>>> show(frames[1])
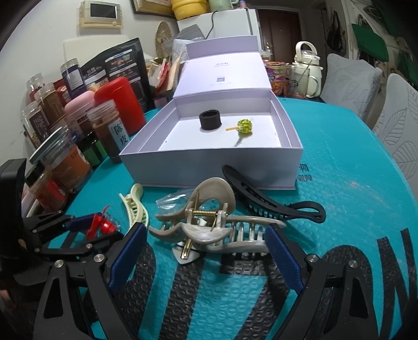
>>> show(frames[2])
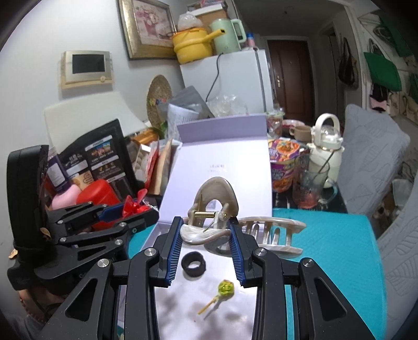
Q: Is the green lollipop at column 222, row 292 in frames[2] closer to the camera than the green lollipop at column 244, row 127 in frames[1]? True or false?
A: True.
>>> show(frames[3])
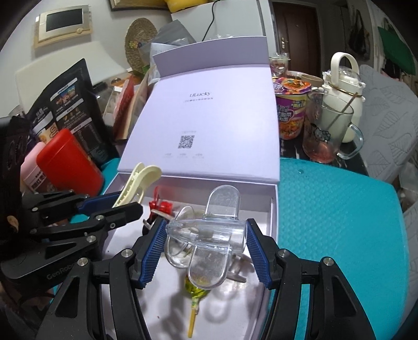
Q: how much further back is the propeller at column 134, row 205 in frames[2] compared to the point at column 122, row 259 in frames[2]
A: 66 mm.
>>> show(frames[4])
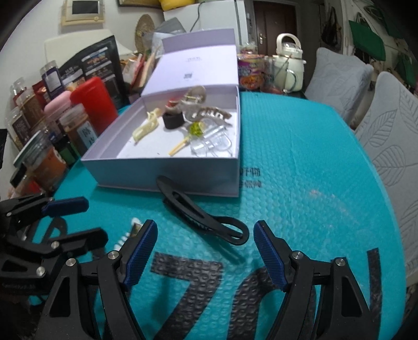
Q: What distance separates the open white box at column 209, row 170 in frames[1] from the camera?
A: 176 mm.
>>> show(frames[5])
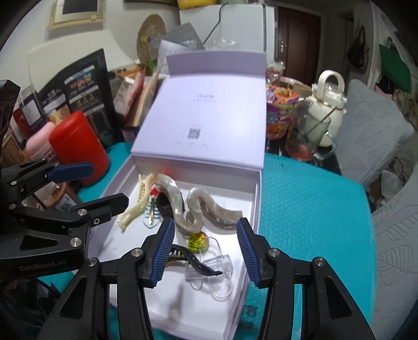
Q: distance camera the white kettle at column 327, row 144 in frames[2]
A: 299 mm.
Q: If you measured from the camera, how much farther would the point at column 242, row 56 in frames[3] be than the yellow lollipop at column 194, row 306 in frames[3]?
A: 95 mm.
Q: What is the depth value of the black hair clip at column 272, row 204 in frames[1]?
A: 141 mm.
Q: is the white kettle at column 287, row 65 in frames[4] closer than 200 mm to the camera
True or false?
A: False.
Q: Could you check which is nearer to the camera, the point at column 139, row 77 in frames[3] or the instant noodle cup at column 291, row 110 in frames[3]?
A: The instant noodle cup at column 291, row 110 in frames[3].
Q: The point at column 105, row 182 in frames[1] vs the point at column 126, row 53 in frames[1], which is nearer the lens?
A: The point at column 105, row 182 in frames[1].
